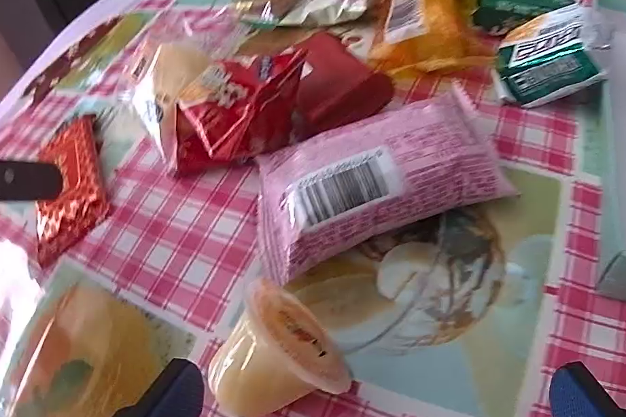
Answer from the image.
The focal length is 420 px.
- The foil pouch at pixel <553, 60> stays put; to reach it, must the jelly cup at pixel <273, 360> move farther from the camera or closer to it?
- farther
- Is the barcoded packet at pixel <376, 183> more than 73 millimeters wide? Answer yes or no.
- no
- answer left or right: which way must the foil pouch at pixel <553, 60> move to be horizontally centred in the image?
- left
